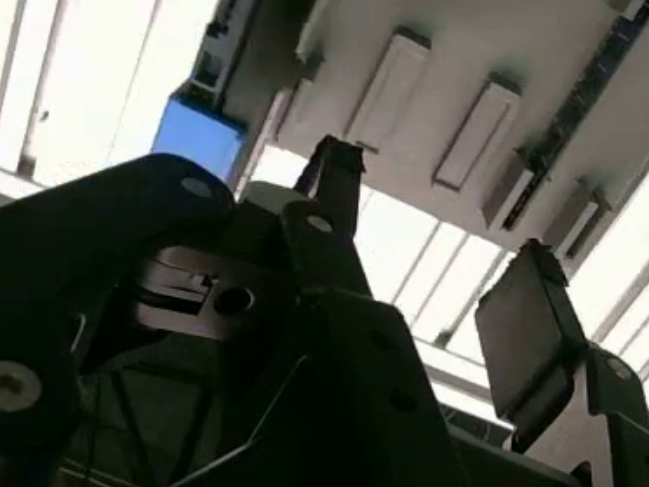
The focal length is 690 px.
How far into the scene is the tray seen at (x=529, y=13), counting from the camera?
Looks like 29.7 cm.
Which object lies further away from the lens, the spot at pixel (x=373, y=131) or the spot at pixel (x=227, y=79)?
The spot at pixel (x=373, y=131) is more distant.
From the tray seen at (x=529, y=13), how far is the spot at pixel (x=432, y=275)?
It's about 14.4 cm.
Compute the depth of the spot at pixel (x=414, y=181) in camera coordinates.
It's about 33.9 cm away.
